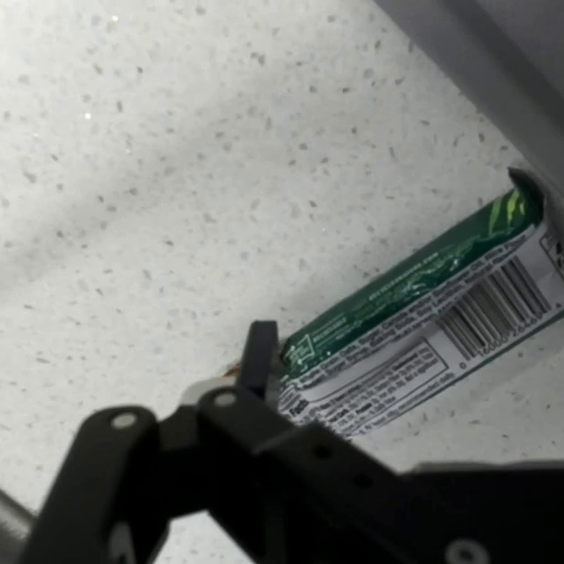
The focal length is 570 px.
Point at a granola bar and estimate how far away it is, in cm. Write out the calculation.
Location: (421, 321)
Edges: (390, 269), (463, 377)
Size in pixels = √((463 − 390)² + (377 − 269)²) = 130 px
Physical size ≈ 4.4 cm
Depth = focal length × physical size ÷ size in pixels = 570 × 4.4 ÷ 130 = 19.3 cm
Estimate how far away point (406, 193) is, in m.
0.185
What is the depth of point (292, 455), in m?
0.089
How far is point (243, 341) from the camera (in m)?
0.207
